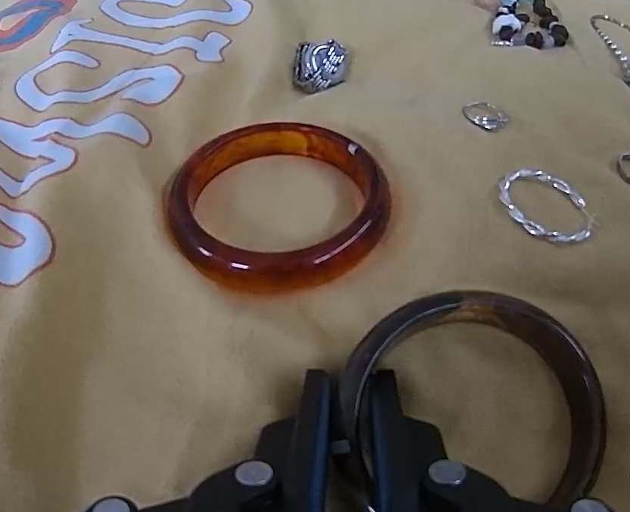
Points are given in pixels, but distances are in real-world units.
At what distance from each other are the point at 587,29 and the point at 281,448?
308 mm

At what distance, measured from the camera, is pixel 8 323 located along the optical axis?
0.121m

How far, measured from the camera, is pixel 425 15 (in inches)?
9.60

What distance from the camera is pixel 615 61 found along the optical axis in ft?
0.734

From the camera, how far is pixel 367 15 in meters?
0.245

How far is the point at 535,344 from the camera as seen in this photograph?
0.122m

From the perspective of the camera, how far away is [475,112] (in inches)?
7.55

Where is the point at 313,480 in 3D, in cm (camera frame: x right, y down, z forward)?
(-0.1, 4.0, 7.7)

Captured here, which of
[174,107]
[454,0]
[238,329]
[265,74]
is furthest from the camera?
[454,0]

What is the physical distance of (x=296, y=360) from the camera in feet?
0.398

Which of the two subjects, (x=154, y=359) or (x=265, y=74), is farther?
(x=265, y=74)

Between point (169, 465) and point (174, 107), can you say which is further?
point (174, 107)

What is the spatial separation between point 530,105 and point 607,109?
4.8 centimetres

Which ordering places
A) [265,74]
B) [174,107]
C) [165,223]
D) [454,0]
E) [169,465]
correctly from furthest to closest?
[454,0], [265,74], [174,107], [165,223], [169,465]

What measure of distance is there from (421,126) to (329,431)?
0.442 ft

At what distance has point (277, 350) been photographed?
0.123 m

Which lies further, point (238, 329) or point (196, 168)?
point (196, 168)

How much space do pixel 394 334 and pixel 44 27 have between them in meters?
0.302

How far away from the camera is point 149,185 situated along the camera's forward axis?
157mm

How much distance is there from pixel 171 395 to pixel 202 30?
0.200 meters

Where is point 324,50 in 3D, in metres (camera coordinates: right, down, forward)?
(0.003, -0.105, 0.223)

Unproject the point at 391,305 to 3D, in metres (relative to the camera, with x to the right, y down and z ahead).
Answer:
(0.022, 0.014, 0.133)

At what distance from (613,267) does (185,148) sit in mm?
164
